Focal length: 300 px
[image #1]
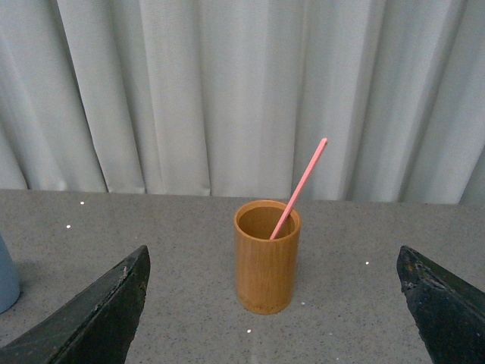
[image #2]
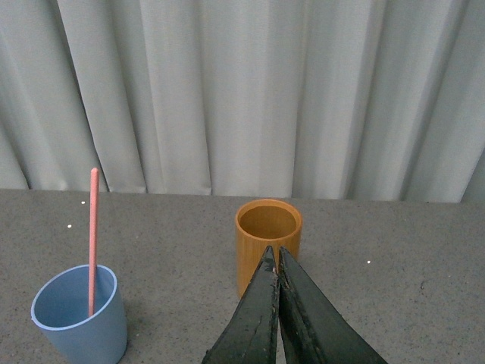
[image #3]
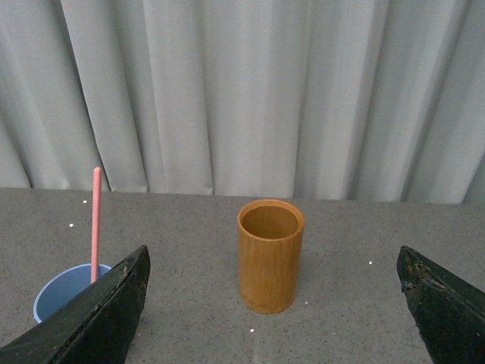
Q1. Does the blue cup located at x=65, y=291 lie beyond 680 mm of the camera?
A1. nope

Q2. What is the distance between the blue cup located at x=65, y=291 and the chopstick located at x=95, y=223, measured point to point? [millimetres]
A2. about 107 mm

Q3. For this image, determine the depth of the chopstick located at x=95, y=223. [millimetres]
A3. about 277 mm

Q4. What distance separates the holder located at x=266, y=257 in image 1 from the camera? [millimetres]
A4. about 344 mm

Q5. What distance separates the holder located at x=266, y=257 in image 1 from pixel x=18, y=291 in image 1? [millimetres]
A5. about 355 mm

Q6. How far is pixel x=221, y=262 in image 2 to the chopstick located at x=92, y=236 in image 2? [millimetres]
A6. about 233 mm

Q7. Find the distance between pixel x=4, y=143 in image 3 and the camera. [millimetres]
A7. about 619 mm

